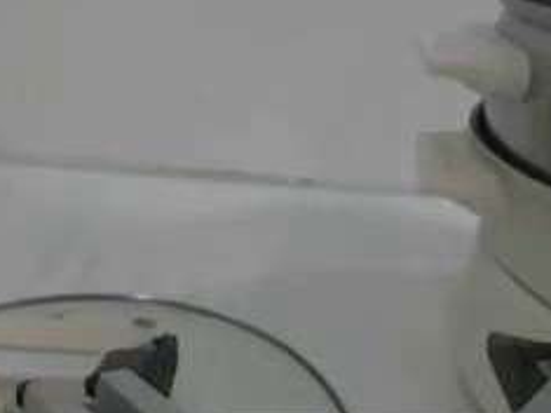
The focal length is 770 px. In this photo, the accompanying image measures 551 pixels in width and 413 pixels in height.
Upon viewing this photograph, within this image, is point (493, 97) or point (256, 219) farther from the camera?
point (256, 219)

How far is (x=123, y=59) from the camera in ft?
2.232

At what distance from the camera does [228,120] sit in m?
0.695

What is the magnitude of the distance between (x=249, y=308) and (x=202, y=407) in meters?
0.105

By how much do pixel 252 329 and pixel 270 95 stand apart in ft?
0.890

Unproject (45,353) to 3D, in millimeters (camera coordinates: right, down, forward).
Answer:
(-107, 68, 367)

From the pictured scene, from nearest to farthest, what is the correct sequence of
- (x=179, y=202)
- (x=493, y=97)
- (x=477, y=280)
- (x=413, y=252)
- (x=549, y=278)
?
(x=549, y=278) → (x=493, y=97) → (x=477, y=280) → (x=413, y=252) → (x=179, y=202)

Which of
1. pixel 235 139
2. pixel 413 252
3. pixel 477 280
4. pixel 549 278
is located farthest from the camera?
pixel 235 139

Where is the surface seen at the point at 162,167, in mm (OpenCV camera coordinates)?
(-104, -37, 716)

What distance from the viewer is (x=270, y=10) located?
65.5 cm

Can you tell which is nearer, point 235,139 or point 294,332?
point 294,332

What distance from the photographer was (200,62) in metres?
0.676

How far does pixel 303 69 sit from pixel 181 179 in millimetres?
148

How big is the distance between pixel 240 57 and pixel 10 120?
8.72 inches

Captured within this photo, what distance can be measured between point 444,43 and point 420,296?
220 mm

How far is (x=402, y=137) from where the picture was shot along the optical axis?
2.266 feet

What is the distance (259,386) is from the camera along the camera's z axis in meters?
0.426

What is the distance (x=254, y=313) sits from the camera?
499 mm

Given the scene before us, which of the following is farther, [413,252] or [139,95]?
[139,95]

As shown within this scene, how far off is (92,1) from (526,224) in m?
0.457

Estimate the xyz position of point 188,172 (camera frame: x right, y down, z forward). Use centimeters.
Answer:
(-8.0, -3.2, 71.5)

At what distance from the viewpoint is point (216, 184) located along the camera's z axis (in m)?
0.696

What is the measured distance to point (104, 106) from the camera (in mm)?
698
